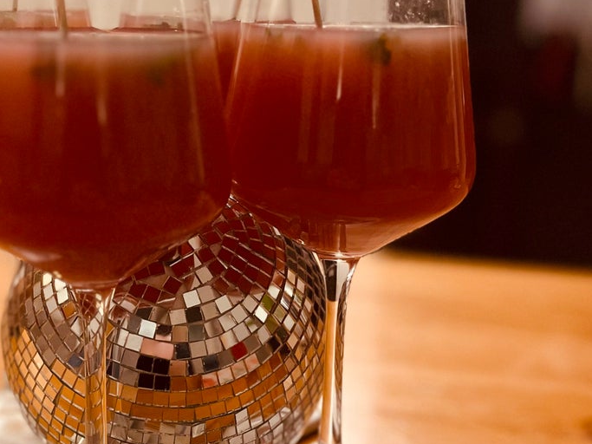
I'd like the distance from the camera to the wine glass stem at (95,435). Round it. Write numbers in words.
seventeen inches
